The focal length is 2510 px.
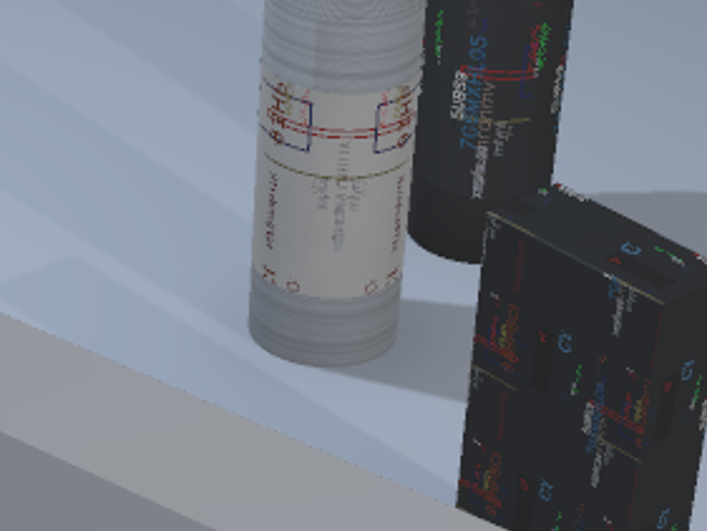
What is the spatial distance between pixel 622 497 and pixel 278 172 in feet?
0.890

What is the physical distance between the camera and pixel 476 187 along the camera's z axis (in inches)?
51.95

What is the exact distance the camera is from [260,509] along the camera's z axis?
0.274 meters

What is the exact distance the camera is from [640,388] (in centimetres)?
99.2

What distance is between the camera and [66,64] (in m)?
1.523

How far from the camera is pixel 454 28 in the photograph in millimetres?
1283

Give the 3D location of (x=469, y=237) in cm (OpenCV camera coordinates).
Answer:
(6.1, -1.5, 133.5)

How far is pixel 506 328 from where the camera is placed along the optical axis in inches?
40.86

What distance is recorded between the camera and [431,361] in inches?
49.40

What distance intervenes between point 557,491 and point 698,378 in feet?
0.264

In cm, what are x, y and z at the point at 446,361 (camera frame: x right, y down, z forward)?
(4.7, 4.8, 125.6)

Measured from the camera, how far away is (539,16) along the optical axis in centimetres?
127.6

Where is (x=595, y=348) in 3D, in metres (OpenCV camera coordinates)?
(0.096, 0.033, 1.004)

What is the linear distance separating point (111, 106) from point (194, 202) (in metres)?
0.124

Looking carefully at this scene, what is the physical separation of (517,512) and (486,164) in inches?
11.40

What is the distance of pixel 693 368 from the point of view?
100.6 cm
